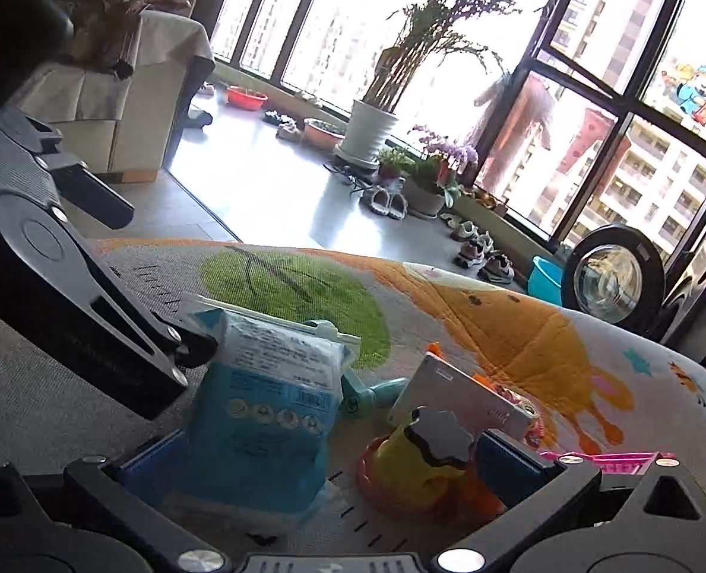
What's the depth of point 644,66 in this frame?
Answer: around 1.87 m
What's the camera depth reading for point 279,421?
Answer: around 0.17 m
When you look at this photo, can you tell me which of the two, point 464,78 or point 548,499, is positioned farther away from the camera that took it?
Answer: point 464,78
